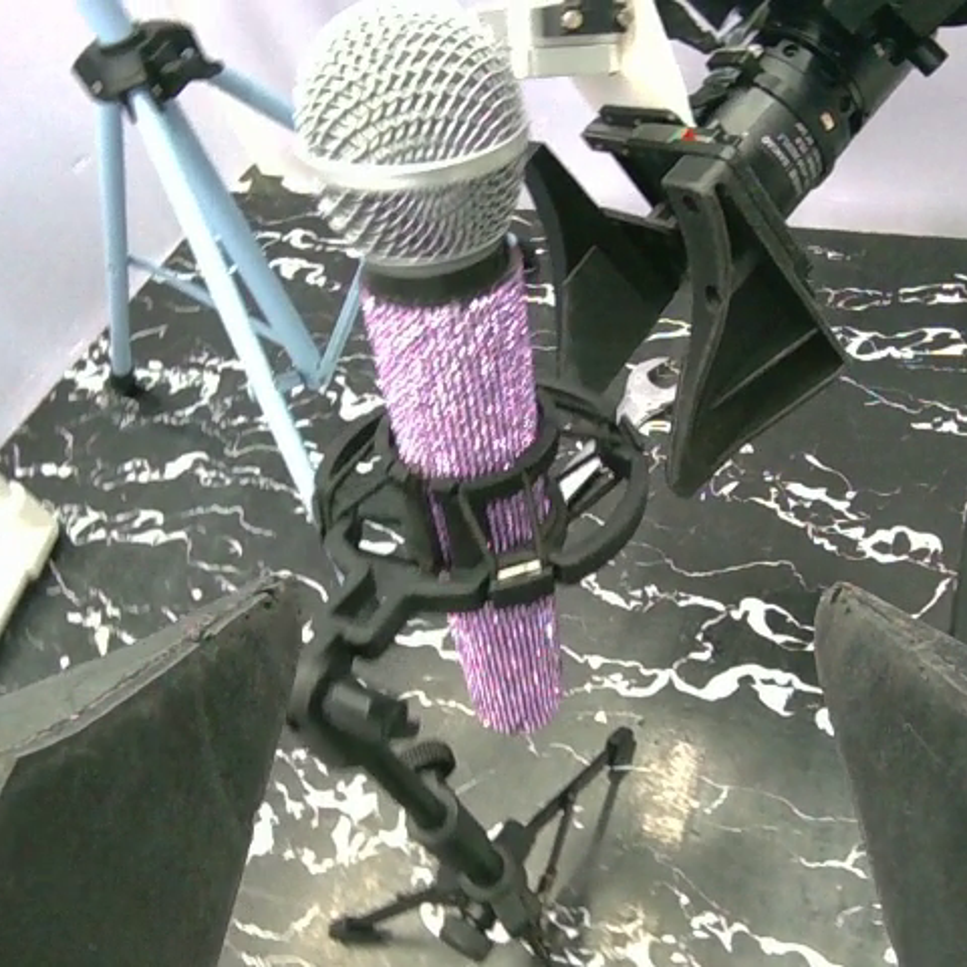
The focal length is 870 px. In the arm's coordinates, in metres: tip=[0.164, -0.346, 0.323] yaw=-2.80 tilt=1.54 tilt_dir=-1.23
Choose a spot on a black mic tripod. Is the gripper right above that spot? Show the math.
Black mic tripod: at (438, 575)
Spot straight below the gripper: (687, 950)
Error right in the image ≈ -0.043 m
Error up in the image ≈ 0.047 m
Image right, in the arm's axes = (cos(yaw), sin(yaw)) = (cos(-2.80), sin(-2.80)) = (-0.942, -0.335)
Image up, in the arm's axes = (-sin(yaw), cos(yaw)) = (0.335, -0.942)
Move = error right · image right + error up · image up = -0.043 · (-0.942, -0.335) + 0.047 · (0.335, -0.942) = (0.056, -0.030) m
New position = tip + move = (0.164, -0.346) + (0.056, -0.030) = (0.220, -0.376) m
Length of the move = √(0.056² + (-0.030)²) = 0.064 m
Lined up (within 0.02 m)? 0.064 ≥ 0.02, so no
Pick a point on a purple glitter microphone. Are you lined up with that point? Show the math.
Purple glitter microphone: at (409, 115)
Spot straight below the gripper: (687, 950)
Error right in the image ≈ -0.022 m
Error up in the image ≈ 0.088 m
Image right, in the arm's axes = (cos(yaw), sin(yaw)) = (cos(-2.80), sin(-2.80)) = (-0.942, -0.335)
Image up, in the arm's axes = (-sin(yaw), cos(yaw)) = (0.335, -0.942)
Move = error right · image right + error up · image up = -0.022 · (-0.942, -0.335) + 0.088 · (0.335, -0.942) = (0.050, -0.076) m
New position = tip + move = (0.164, -0.346) + (0.050, -0.076) = (0.214, -0.422) m
Length of the move = √(0.050² + (-0.076)²) = 0.091 m
Lined up (within 0.02 m)? 0.091 ≥ 0.02, so no
